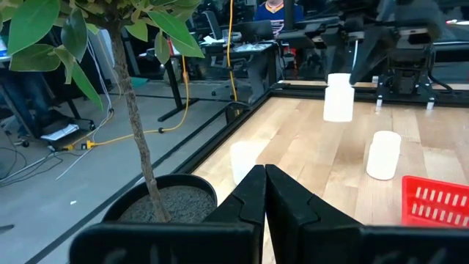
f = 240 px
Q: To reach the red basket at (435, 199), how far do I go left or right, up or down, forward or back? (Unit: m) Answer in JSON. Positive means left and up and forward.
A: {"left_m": -0.229, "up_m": -0.115, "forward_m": 0.144}
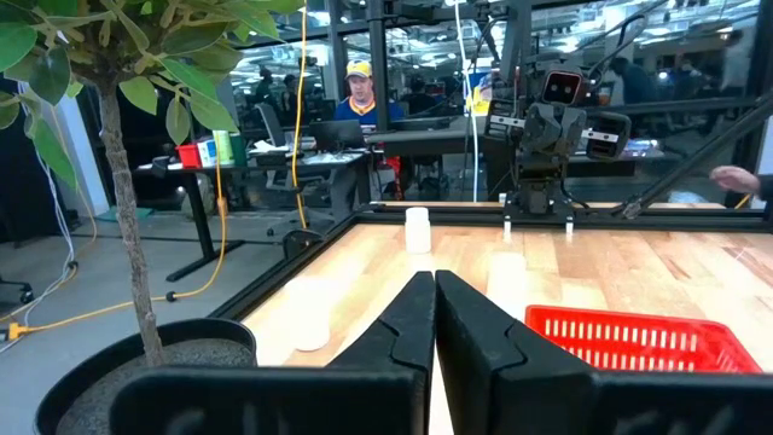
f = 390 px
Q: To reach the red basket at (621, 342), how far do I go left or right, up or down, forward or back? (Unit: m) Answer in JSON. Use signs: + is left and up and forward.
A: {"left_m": -0.188, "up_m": -0.156, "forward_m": 0.182}
